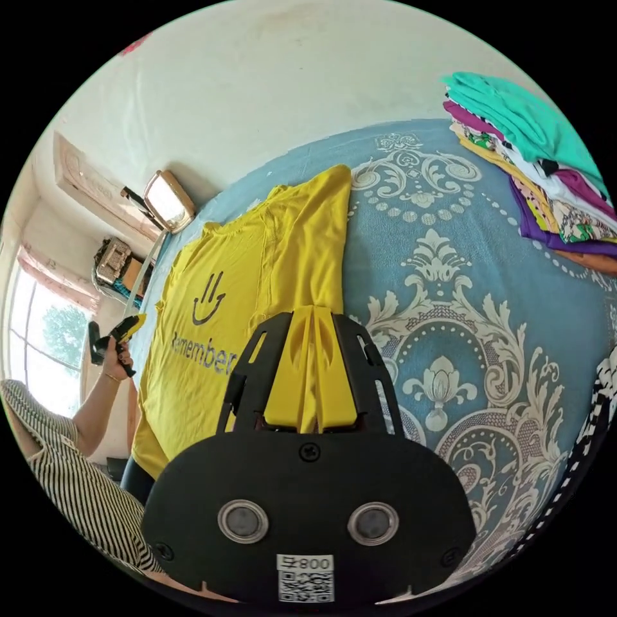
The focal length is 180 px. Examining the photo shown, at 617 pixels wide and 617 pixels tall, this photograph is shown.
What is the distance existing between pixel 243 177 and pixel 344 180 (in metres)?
0.703

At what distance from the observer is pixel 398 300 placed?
21.9 centimetres

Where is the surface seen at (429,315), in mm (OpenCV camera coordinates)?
(146, 4, 193)

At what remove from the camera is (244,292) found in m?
0.367

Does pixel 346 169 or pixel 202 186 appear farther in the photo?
pixel 202 186

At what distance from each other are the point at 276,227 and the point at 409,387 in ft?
1.289

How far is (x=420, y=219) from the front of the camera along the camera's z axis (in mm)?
240

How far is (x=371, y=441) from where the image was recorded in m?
0.047

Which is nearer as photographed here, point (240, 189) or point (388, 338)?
point (388, 338)

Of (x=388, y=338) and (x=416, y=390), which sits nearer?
(x=416, y=390)

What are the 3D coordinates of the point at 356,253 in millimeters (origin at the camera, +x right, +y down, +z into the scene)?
(74, -94, 273)

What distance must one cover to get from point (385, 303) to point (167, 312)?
0.727m

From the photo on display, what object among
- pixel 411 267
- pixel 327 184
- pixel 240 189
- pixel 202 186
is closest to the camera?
pixel 411 267

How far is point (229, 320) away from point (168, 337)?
0.354m

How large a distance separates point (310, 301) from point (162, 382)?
0.570 meters

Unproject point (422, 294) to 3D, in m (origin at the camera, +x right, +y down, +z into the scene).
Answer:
(0.145, -0.024, 0.206)

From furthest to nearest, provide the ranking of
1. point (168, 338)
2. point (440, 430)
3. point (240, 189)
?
point (240, 189) → point (168, 338) → point (440, 430)

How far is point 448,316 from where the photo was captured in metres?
0.181

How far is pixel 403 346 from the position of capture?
0.647ft

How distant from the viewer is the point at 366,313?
234mm

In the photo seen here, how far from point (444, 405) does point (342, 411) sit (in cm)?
17.6

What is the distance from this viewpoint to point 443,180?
241 mm

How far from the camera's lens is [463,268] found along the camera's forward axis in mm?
187
